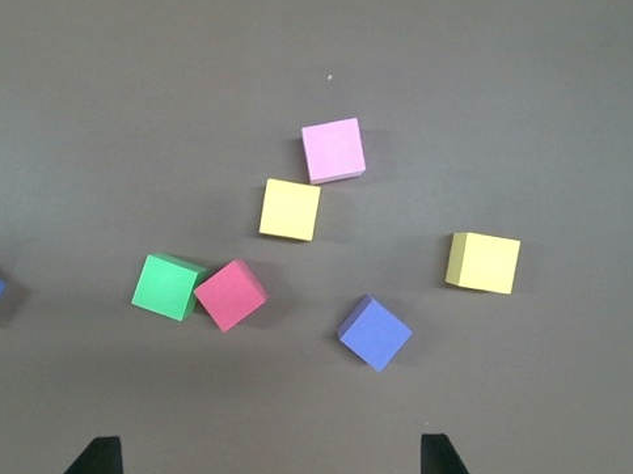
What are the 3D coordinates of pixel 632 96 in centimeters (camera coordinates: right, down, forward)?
(38.7, -17.2, 63.2)

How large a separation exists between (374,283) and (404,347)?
9.0 cm

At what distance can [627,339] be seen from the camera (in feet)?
2.08

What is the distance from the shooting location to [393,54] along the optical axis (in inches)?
24.85

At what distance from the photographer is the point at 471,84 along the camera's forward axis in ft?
2.07

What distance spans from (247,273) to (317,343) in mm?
129

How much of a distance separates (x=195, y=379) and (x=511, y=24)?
1.935ft

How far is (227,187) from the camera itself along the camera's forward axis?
634 millimetres

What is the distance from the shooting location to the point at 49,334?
633 mm

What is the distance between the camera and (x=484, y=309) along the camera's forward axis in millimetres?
635

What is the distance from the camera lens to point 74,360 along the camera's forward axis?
634 millimetres

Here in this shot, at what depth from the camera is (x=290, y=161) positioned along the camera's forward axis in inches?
24.95

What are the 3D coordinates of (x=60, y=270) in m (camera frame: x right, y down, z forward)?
(-0.325, 0.043, 0.633)

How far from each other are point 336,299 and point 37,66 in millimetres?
473

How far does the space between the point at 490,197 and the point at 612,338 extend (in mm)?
236

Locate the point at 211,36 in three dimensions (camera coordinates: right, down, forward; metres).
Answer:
(-0.129, -0.247, 0.630)

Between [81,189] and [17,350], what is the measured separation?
22.4 centimetres

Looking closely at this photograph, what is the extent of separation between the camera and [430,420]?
2.088ft
